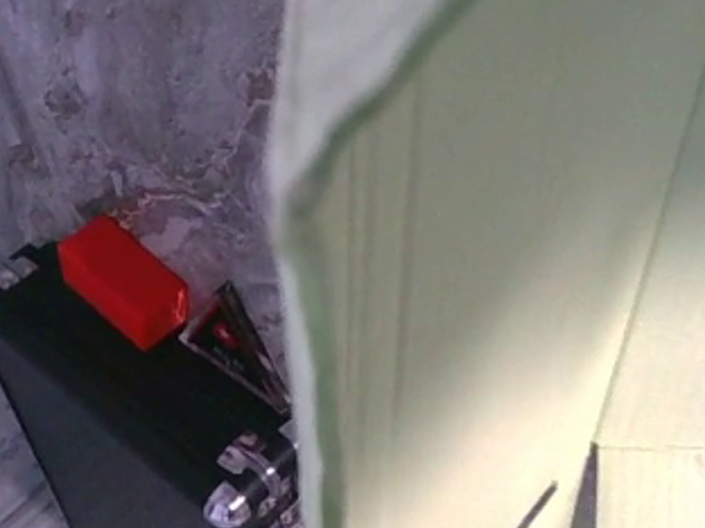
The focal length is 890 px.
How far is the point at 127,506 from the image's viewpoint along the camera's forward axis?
480 mm

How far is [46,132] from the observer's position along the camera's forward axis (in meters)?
0.426

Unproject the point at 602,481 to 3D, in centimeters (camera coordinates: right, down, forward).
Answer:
(5.3, 4.7, 18.7)

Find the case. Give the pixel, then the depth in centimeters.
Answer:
(138, 456), 40.6 centimeters

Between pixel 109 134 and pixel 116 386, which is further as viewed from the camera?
pixel 116 386

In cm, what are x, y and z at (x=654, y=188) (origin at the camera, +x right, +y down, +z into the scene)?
(5.0, -1.2, 14.9)

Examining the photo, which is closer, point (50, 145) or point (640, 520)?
point (640, 520)

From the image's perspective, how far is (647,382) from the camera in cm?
17.8

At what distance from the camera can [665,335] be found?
0.567ft

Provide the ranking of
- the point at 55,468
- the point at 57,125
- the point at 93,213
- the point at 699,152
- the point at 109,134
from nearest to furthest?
1. the point at 699,152
2. the point at 109,134
3. the point at 57,125
4. the point at 93,213
5. the point at 55,468

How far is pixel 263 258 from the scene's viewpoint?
0.360 meters

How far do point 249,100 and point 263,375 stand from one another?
152 millimetres

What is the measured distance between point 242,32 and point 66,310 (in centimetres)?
21.9

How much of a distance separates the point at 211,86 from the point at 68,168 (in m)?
0.150

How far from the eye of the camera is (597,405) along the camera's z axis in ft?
0.578

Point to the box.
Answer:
[498, 208]

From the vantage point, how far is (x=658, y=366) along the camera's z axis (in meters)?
0.177

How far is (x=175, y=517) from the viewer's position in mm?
426

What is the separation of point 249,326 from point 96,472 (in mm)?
157
